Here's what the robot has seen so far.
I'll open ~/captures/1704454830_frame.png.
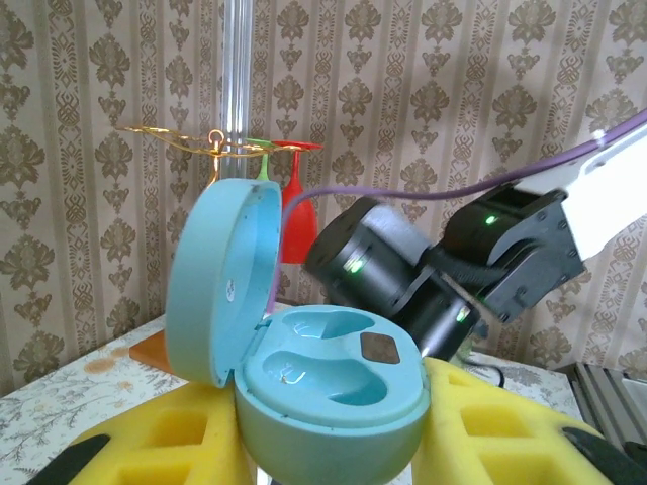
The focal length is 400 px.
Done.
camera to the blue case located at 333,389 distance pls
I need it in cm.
About 7.8 cm
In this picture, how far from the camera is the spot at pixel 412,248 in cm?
About 25.2 cm
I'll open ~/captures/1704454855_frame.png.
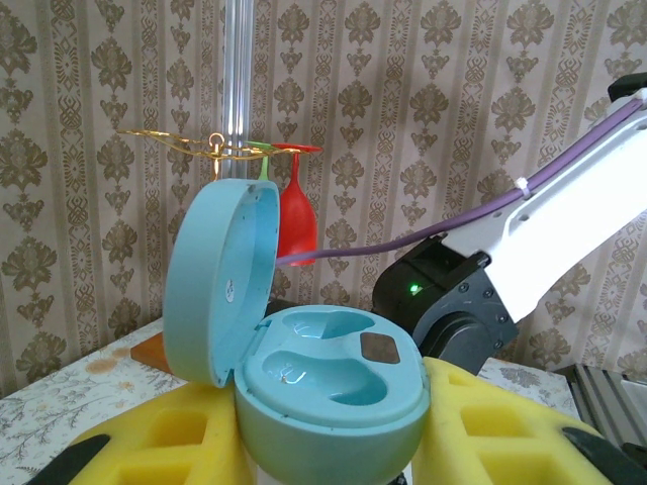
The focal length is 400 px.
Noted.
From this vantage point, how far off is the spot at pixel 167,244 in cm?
About 75.3 cm
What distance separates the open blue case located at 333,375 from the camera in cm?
About 8.0 cm
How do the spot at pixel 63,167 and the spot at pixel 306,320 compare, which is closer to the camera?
The spot at pixel 306,320
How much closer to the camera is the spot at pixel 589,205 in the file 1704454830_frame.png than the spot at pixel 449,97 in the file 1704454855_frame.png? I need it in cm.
44.5 cm
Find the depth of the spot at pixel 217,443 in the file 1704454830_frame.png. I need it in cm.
About 6.2 cm
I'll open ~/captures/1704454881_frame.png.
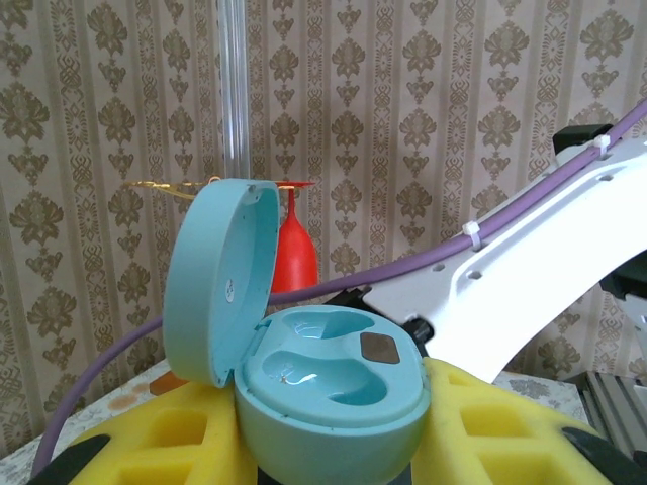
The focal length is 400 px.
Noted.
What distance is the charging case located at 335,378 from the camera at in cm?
About 7.9 cm
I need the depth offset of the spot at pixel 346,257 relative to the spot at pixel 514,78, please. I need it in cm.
About 18.0 cm
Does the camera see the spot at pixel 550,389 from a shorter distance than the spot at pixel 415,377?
Nope
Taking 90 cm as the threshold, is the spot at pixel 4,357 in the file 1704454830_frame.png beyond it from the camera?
Nope
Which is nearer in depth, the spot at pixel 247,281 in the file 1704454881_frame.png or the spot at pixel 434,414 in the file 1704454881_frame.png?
The spot at pixel 434,414 in the file 1704454881_frame.png
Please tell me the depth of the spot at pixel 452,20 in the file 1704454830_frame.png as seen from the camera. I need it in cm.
About 67.2 cm
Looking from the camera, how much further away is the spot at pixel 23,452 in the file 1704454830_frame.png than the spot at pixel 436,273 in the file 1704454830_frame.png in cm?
About 15.4 cm
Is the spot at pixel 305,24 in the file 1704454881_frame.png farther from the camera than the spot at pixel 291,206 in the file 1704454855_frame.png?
Yep
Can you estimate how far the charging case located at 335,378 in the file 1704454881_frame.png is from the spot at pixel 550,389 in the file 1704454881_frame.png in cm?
About 71.2 cm
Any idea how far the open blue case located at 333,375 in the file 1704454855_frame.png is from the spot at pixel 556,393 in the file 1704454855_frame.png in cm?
About 67.4 cm
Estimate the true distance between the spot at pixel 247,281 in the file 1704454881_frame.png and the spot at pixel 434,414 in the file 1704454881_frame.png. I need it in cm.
About 5.2 cm
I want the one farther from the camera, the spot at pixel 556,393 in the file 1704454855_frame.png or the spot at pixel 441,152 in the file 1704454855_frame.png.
The spot at pixel 441,152 in the file 1704454855_frame.png
